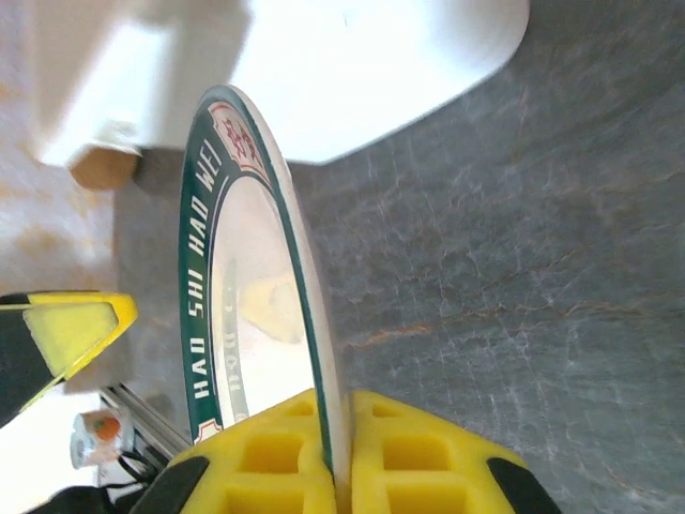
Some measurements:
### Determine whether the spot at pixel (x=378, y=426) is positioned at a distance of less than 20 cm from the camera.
Yes.

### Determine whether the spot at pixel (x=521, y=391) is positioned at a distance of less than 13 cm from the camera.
No.

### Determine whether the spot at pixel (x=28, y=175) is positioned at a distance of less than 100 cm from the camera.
Yes.

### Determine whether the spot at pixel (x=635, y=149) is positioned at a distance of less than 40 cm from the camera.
Yes.

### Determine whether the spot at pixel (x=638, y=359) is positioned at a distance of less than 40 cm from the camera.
Yes.

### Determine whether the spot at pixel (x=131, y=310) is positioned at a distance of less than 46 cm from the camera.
Yes.

